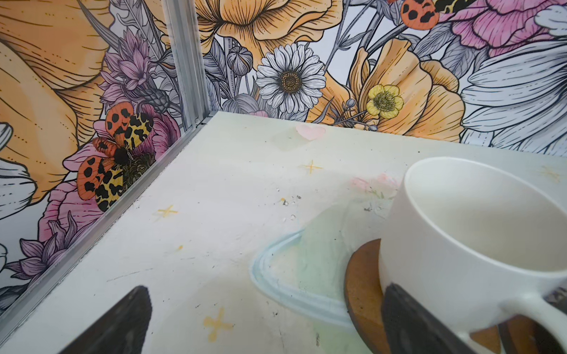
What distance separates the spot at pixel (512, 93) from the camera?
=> Approx. 37.0 centimeters
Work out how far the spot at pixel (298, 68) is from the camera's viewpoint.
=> Approx. 40.8 centimeters
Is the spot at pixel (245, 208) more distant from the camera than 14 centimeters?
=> Yes
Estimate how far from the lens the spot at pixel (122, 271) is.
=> Approx. 21.0 centimeters
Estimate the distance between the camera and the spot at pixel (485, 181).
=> Approx. 16.3 centimeters
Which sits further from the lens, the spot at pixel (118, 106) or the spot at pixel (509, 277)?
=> The spot at pixel (118, 106)
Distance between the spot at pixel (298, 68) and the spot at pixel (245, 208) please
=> Approx. 25.9 centimeters
